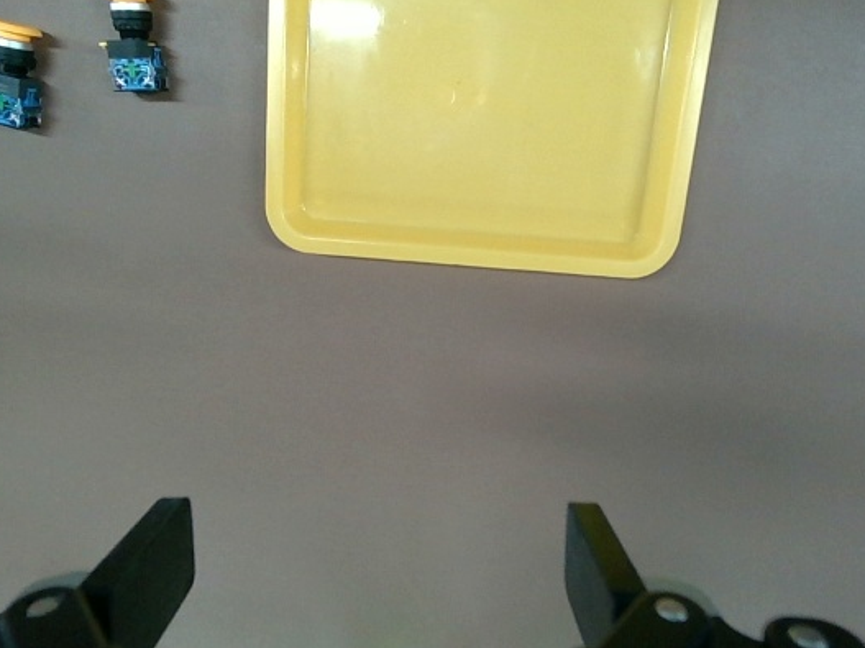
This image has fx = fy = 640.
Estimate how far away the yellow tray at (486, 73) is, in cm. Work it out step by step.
Real span ≈ 33.8 cm
Edge pixels: (269, 70), (700, 103)
Span in the image = √((700 - 269)² + (103 - 70)²) = 432 px
Depth = focal length · real span / span in the image = 640 · 33.8 / 432 = 50.1 cm
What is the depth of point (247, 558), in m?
0.616
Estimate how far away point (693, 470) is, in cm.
57.8
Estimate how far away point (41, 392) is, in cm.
58.6
